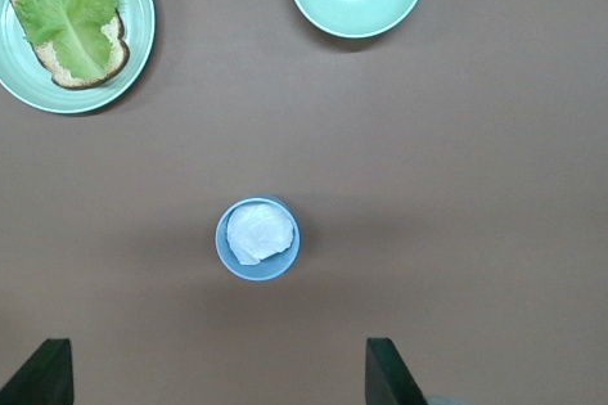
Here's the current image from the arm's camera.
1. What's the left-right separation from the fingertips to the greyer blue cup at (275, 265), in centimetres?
right 3.3 cm
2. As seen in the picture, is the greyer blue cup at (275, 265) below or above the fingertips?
above
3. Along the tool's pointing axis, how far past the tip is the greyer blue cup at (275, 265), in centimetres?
33.3 cm
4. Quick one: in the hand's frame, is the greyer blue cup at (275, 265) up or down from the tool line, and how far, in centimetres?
down 7.2 cm
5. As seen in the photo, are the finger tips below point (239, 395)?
no
